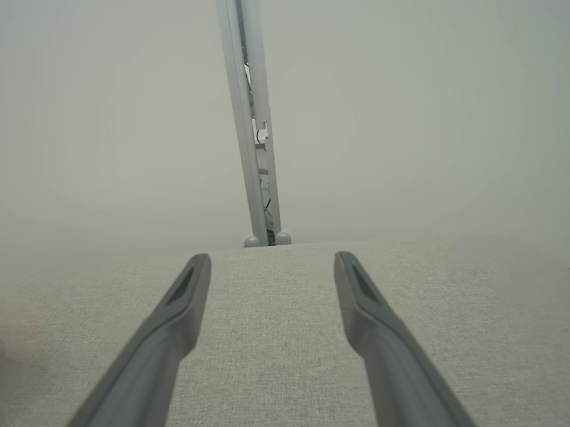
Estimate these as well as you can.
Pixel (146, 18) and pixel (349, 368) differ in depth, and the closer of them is pixel (349, 368).
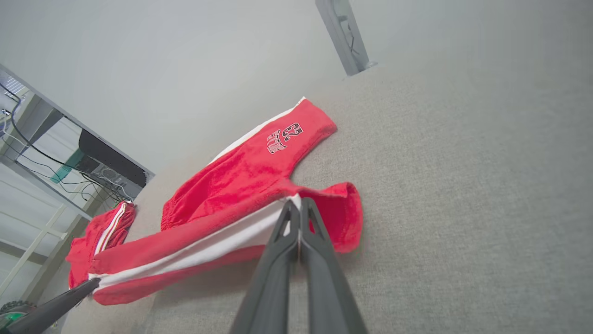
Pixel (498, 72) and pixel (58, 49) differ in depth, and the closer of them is pixel (498, 72).
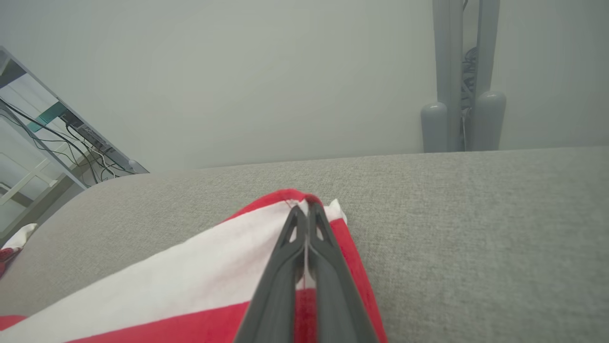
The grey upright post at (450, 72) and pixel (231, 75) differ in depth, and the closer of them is the grey upright post at (450, 72).
